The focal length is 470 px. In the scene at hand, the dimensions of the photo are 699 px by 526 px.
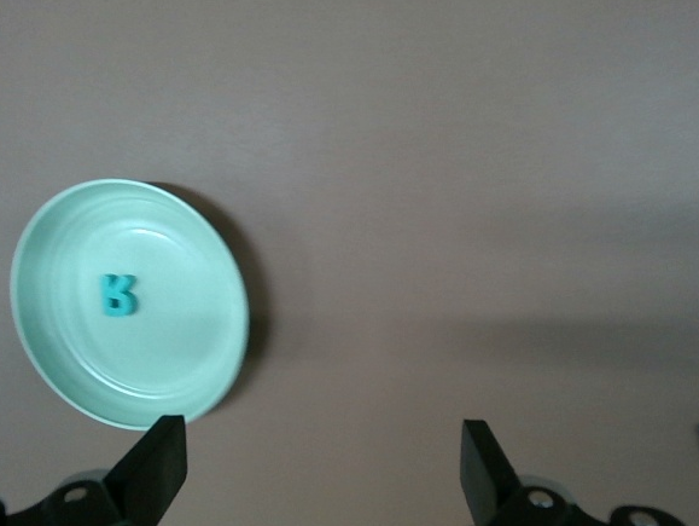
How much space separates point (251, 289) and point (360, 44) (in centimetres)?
19.6

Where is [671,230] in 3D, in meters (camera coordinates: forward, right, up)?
(0.309, 0.216, 0.022)

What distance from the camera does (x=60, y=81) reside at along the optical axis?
365mm

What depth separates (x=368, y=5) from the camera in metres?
0.318

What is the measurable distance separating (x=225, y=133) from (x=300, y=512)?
1.026ft

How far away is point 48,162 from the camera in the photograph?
1.241ft

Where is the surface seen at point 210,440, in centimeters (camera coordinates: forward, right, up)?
(39.4, -11.7, -15.0)

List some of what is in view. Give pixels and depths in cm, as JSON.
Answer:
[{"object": "mint-green plate", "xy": [194, 357], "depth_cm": 37.6}]

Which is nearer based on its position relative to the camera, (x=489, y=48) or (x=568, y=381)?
(x=489, y=48)

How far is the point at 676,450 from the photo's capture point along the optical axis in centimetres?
33.1

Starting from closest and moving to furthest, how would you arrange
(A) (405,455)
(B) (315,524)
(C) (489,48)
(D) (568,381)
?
(C) (489,48) → (D) (568,381) → (A) (405,455) → (B) (315,524)

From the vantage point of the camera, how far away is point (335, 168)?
1.114 ft

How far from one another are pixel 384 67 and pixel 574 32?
4.88 inches

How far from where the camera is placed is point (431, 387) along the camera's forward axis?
354 millimetres

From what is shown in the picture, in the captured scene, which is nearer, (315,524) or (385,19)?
(385,19)

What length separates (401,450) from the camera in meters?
0.367

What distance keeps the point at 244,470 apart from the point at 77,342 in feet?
0.580

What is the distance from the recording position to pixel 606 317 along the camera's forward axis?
1.065 ft
